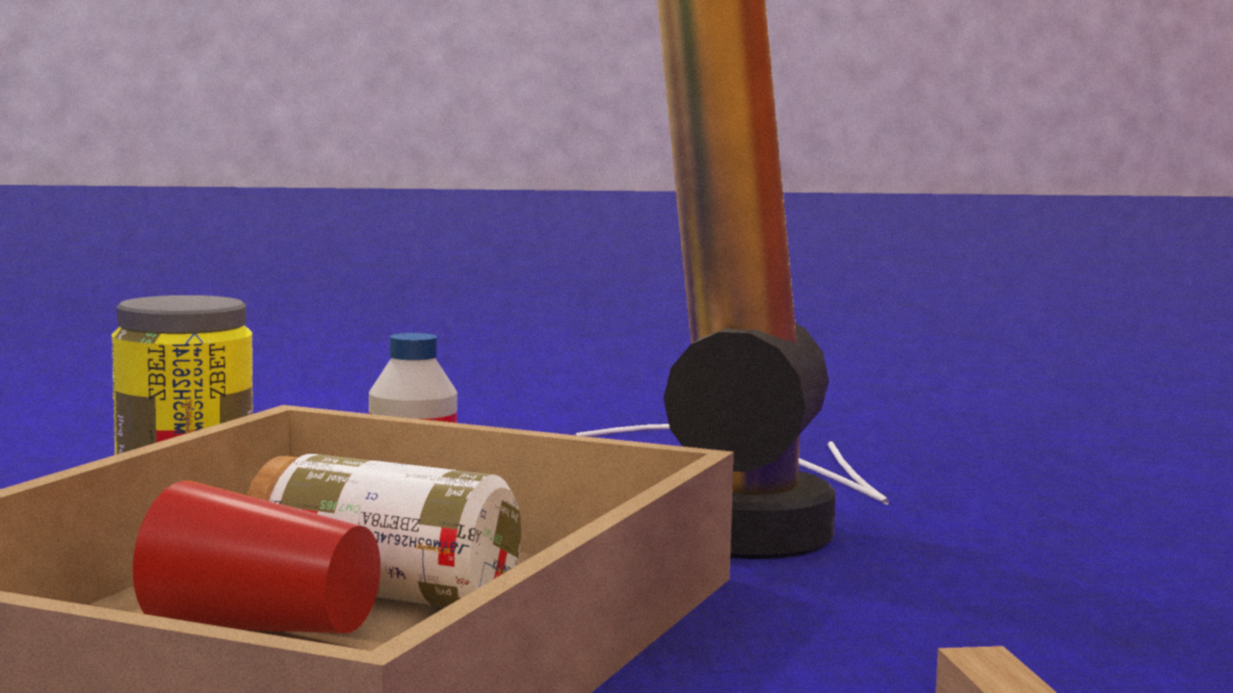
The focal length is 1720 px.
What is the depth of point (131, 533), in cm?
93.7
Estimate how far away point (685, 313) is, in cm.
212.9
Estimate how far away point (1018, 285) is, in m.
2.511
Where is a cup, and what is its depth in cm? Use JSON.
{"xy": [252, 563], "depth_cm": 82.2}
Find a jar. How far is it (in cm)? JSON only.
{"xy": [408, 520], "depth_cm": 88.7}
